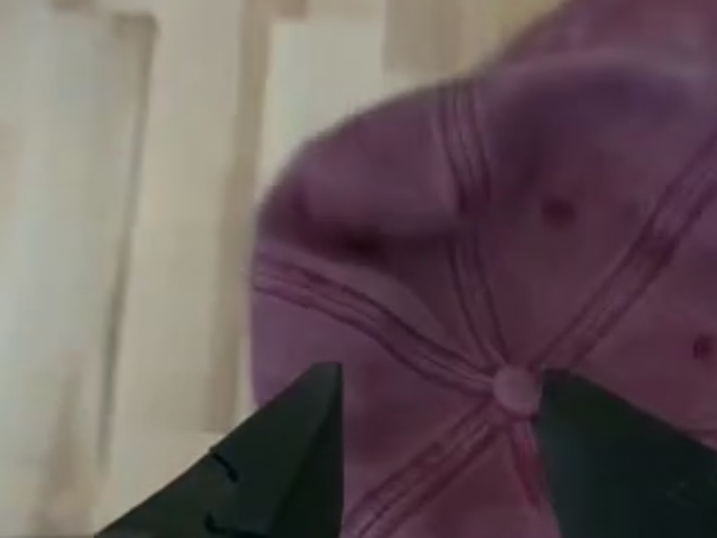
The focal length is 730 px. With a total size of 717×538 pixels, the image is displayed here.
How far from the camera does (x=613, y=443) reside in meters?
0.081

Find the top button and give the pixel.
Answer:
(512,391)

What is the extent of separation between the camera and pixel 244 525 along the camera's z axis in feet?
0.203

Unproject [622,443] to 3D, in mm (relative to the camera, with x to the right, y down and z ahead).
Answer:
(30, 20, 80)

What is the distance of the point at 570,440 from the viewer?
0.298 ft

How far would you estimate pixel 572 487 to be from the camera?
91 millimetres

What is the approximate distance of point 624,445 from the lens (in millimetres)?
80

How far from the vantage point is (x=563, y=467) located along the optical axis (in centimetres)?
9.4

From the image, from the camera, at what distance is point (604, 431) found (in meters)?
0.083

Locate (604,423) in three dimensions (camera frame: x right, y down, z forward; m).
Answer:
(0.030, 0.019, 0.086)

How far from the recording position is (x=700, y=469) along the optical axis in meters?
0.072
